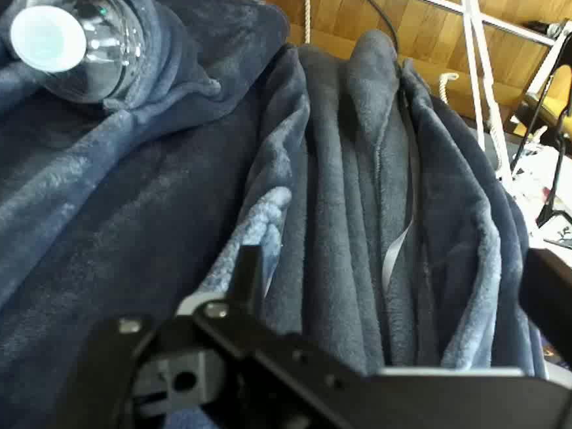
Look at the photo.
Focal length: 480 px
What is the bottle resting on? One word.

Fabric

What distance separates the surface at 337,293 from the camera? (in mm)

320 millimeters

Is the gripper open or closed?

The gripper is open.

Let me know the depth of the surface at 362,240. (in mm)

389 millimeters

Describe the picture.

A black gripper is in front of folds of dark blue-grey fleecy fabric, with a clear bottle with a white cap at the upper left and wood panelling and white cords behind.

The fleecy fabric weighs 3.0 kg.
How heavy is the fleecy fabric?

The fleecy fabric weighs 3.0 kg.

